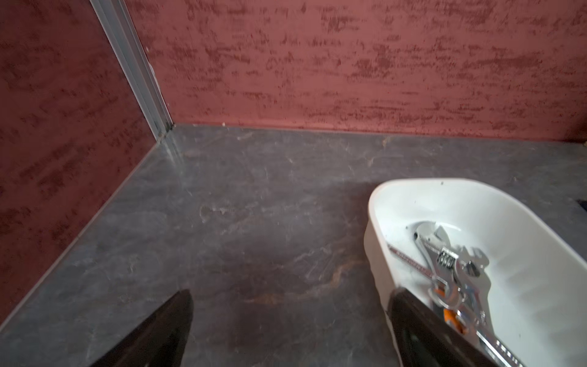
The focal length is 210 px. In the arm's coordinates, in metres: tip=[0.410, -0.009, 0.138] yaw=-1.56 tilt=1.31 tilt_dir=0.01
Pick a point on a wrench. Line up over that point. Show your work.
Wrench: at (434, 250)
Where the gripper would land: (288, 358)
Error right in the picture ≈ 0.168 m
Error up in the picture ≈ 0.090 m
Picture right, in the arm's axes = (cos(yaw), sin(yaw)) = (cos(-1.56), sin(-1.56)) = (0.011, -1.000)
Picture up, in the arm's axes = (-sin(yaw), cos(yaw)) = (1.000, 0.011)
Move = error right · picture right + error up · picture up = 0.168 · (0.011, -1.000) + 0.090 · (1.000, 0.011) = (0.092, -0.167) m
Target = tip + move = (0.410, -0.009) + (0.092, -0.167) = (0.502, -0.176) m
Length of the move = √(0.092² + (-0.167)²) = 0.191 m
Lined up before the move (within 0.02 m)? 0.191 ≥ 0.02, so no
